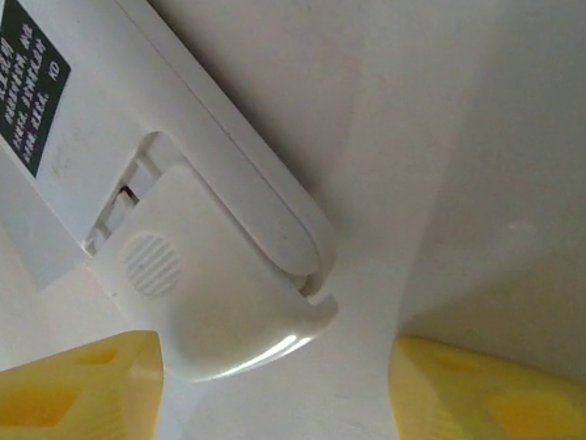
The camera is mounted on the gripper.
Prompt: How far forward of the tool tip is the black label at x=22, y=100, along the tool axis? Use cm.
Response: About 2 centimeters along the axis.

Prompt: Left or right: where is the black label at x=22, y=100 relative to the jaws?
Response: Left, as far as I can tell.

